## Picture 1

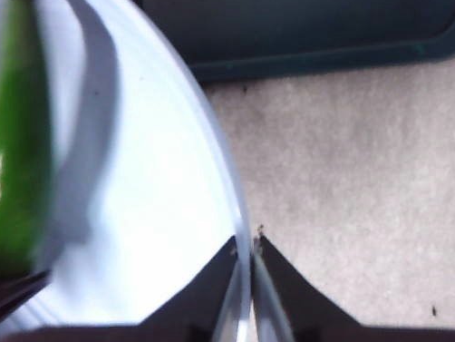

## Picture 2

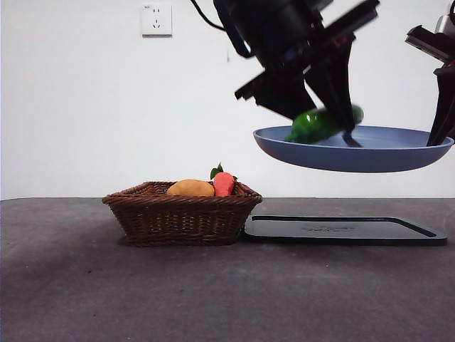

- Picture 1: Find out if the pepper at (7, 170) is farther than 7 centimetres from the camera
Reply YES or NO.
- YES
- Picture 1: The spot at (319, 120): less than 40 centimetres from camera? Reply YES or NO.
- YES
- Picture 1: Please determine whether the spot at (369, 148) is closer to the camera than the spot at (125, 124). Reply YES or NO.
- NO
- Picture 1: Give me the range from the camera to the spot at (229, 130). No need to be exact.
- roughly 26 centimetres
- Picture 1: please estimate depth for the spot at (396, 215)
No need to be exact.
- roughly 22 centimetres
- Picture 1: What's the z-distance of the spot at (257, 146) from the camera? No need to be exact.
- roughly 26 centimetres
